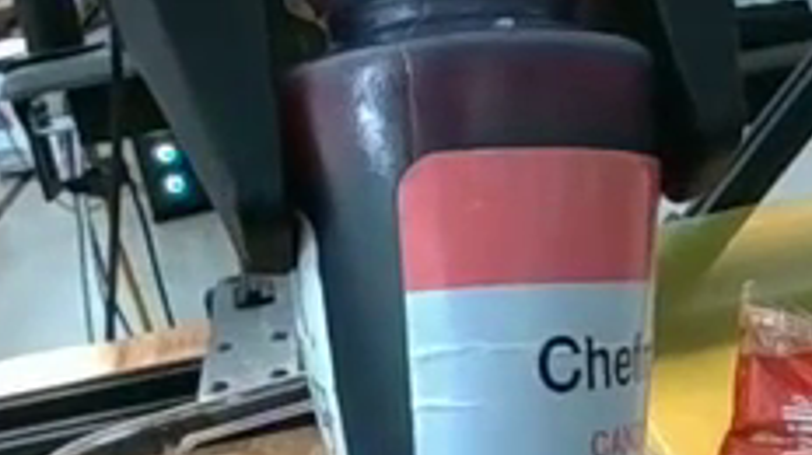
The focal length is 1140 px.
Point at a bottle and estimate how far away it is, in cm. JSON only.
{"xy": [467, 113], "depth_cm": 7.6}
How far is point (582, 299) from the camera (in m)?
0.078
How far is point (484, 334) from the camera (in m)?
0.078
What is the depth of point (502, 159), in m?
0.076
